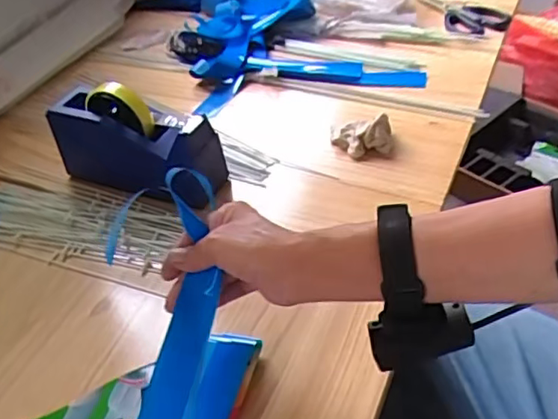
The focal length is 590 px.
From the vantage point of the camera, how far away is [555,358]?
0.49 metres

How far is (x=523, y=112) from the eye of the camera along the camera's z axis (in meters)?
1.47

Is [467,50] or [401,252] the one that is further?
[467,50]

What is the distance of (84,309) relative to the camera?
1.937ft

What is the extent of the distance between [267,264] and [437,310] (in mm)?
120

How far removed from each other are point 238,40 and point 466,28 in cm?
35.3

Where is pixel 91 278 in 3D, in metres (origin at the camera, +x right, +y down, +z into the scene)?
(-0.197, 0.073, 0.622)

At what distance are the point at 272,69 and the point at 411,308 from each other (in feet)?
1.82

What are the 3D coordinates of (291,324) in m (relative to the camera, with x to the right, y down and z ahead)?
(0.011, 0.104, 0.536)

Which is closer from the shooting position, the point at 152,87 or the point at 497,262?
the point at 497,262

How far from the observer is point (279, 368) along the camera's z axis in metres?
0.53

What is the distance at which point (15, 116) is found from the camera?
868 mm

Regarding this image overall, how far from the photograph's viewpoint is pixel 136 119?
2.185 feet

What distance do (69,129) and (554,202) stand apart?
0.54 m

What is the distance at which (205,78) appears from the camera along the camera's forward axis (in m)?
0.87

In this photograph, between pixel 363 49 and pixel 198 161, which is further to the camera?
pixel 363 49

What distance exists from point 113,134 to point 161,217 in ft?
0.35

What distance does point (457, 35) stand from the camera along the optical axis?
0.89 m

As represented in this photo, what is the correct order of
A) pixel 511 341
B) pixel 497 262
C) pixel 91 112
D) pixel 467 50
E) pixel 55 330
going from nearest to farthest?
pixel 497 262 → pixel 511 341 → pixel 55 330 → pixel 91 112 → pixel 467 50

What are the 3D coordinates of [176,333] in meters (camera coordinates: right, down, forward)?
(-0.085, 0.104, 0.495)

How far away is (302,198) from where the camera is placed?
666 millimetres

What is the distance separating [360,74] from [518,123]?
2.459 feet

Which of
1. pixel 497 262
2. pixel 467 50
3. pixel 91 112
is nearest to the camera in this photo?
pixel 497 262
